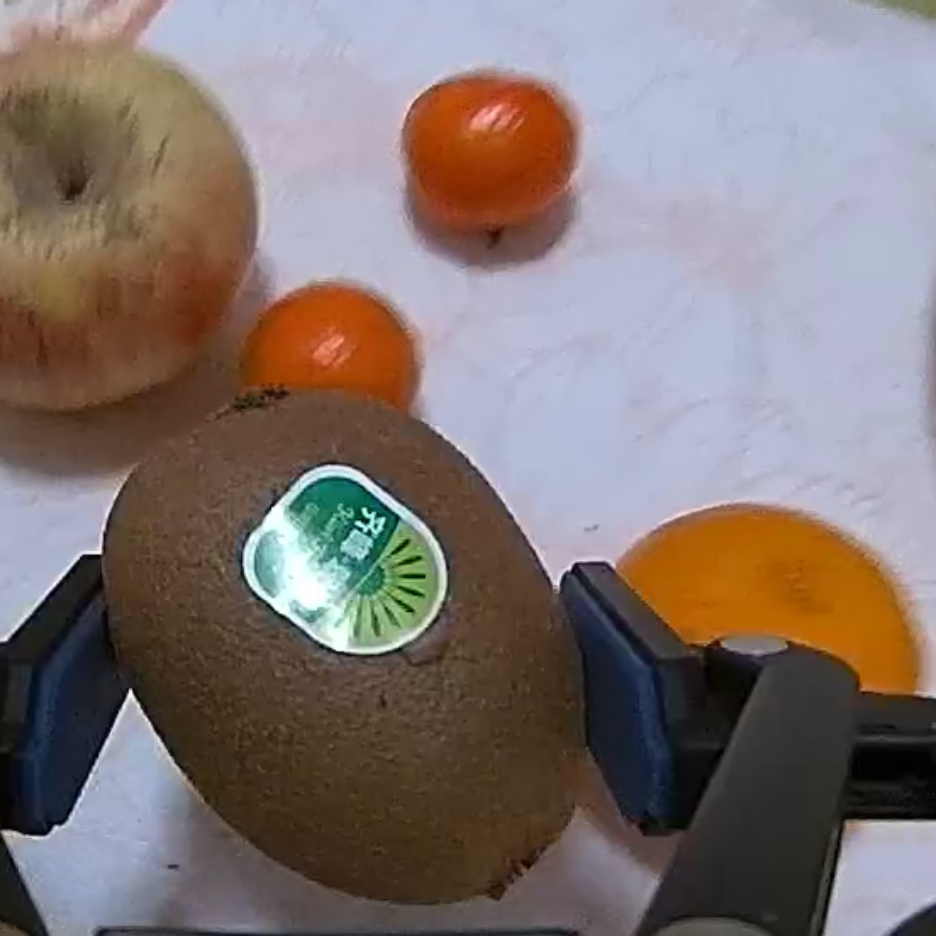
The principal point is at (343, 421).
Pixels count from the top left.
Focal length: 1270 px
Query: Give the position of the brown kiwi in the camera frame (x forward, y right, z down), in mm.
Result: (112, 8, 44)
Query: Please provide the camera-relative position of the tangerine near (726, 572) as an (x, y, z) triple in mm, using the convention x forward, y right, z down.
Result: (187, 61, 43)
